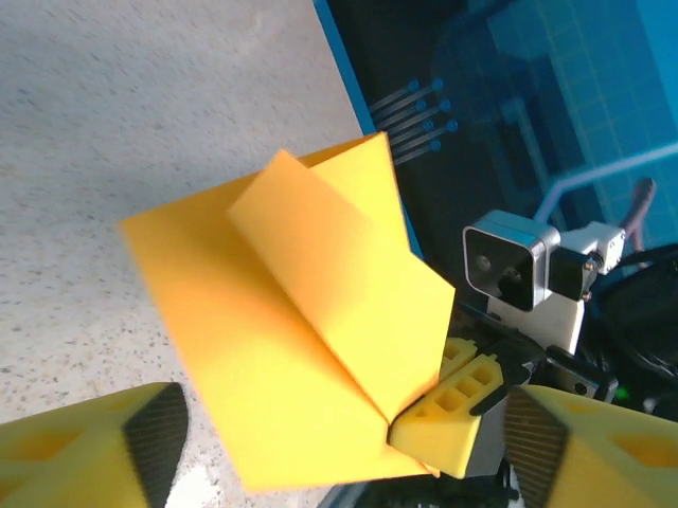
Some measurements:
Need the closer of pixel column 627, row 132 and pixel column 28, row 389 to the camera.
That would be pixel column 28, row 389.
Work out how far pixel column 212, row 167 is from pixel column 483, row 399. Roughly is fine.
36 cm or so.
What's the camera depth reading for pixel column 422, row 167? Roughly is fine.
Roughly 76 cm.
